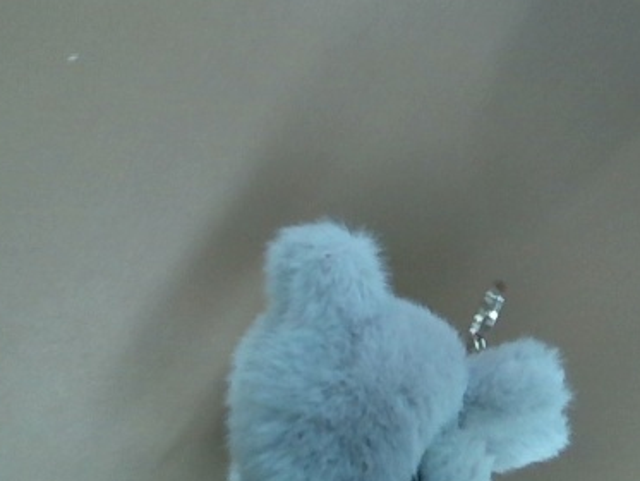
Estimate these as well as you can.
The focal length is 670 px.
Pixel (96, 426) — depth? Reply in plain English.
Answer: It's about 0.405 meters away.
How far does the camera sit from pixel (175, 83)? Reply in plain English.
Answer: Around 0.348 meters.
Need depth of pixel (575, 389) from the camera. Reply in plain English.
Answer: Close to 0.373 meters.
